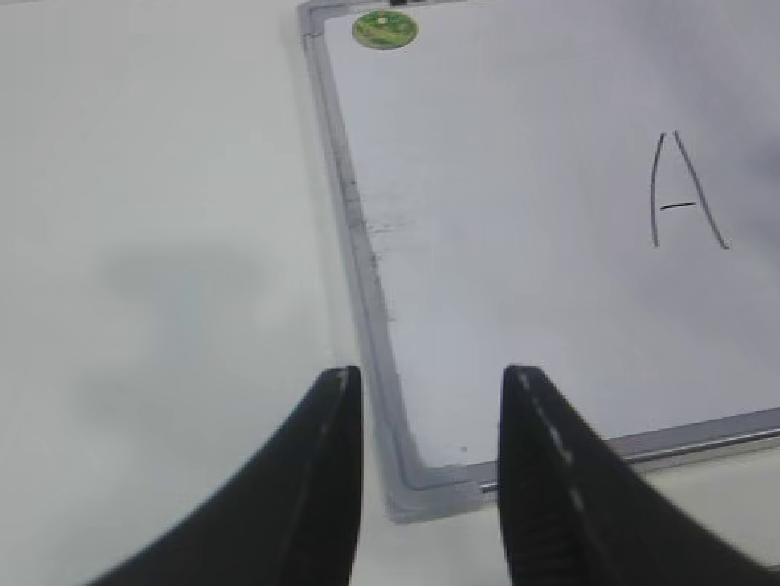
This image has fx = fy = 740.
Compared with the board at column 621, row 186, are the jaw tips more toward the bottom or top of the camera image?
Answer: Bottom.
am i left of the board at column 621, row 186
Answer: Yep.
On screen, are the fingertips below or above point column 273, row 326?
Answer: Below.
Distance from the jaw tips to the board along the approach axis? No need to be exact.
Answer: 16 in.
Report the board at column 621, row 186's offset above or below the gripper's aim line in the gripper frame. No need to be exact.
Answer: Down by 3 in.
